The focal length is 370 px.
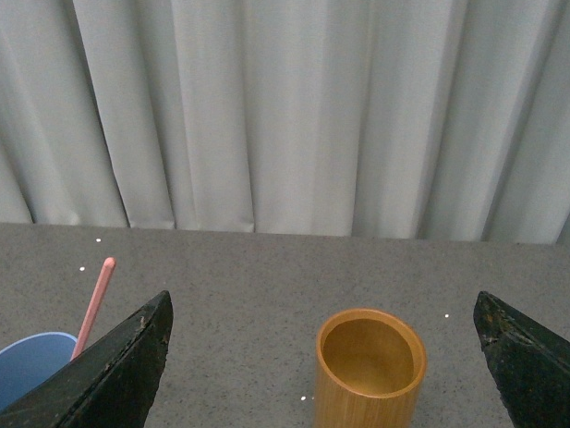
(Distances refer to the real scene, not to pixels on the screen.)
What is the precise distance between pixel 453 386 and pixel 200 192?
0.44 meters

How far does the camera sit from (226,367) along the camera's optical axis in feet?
1.33

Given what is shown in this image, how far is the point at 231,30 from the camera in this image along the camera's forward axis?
486 mm

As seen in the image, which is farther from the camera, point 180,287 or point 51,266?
point 51,266

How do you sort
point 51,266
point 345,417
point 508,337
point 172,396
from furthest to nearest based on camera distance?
point 51,266 > point 172,396 > point 345,417 > point 508,337

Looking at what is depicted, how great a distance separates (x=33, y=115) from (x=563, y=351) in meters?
0.69

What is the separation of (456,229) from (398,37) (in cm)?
33.9

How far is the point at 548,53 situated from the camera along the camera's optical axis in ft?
1.69

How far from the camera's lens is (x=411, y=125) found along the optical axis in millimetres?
545

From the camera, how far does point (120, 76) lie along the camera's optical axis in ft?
1.67

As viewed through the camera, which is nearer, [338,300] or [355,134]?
[338,300]

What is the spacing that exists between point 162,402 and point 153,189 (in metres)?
0.35

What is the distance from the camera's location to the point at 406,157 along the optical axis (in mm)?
571

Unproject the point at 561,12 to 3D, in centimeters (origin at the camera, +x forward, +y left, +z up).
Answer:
(48.6, -36.6, 26.7)

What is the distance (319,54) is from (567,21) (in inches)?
13.27

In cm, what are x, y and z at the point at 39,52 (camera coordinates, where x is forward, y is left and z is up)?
(50.6, 33.9, 22.3)

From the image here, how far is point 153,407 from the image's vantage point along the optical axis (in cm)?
36.7

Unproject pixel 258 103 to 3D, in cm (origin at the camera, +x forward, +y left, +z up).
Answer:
(55.8, 4.0, 16.6)

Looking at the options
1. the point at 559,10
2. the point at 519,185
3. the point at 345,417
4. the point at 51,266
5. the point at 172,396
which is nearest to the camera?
the point at 345,417

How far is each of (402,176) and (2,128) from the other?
660 mm

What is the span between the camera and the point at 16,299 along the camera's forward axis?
1.638 feet

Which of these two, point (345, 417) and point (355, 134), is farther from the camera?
point (355, 134)

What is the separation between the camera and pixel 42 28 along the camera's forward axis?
491mm
